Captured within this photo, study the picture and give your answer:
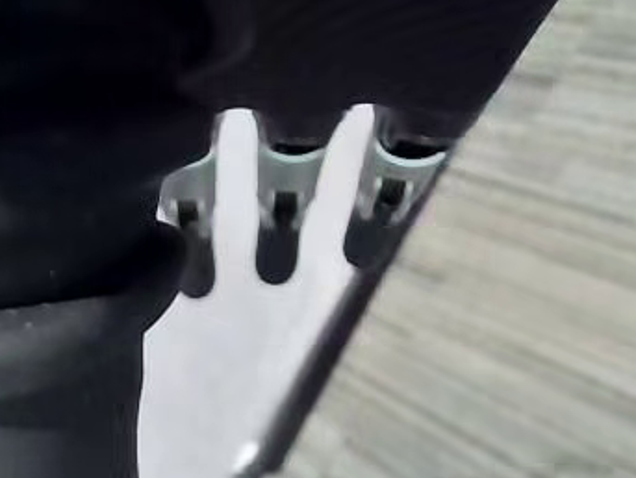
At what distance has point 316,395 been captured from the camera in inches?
27.17

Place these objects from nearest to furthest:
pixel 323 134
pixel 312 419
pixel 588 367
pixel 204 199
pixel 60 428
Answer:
pixel 60 428 → pixel 323 134 → pixel 204 199 → pixel 588 367 → pixel 312 419

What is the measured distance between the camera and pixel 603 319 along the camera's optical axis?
57.8cm

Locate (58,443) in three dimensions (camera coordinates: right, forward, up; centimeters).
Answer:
(-2.9, 5.7, -2.2)

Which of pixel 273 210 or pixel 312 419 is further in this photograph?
pixel 312 419

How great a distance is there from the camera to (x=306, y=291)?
62.0 centimetres

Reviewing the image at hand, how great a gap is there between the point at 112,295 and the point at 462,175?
67.4 cm

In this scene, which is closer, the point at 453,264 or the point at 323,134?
the point at 323,134

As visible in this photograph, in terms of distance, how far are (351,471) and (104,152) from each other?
2.158 ft

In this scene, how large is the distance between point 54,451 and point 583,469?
588 millimetres

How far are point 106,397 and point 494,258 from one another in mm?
630

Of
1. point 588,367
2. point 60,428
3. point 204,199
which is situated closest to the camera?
point 60,428

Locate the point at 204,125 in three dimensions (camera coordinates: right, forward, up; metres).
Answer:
(-0.013, 0.068, 0.013)

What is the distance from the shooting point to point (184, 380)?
52.3cm

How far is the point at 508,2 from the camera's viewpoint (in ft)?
0.243

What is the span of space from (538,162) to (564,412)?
267 millimetres

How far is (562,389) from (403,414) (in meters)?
0.164

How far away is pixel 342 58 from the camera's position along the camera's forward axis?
0.079 metres

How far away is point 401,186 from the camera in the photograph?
142 mm

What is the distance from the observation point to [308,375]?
68.2 centimetres

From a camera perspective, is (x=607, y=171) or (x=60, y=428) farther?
(x=607, y=171)

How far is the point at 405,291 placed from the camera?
68.9 cm

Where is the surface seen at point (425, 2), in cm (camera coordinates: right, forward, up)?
(1.1, 7.0, 2.6)
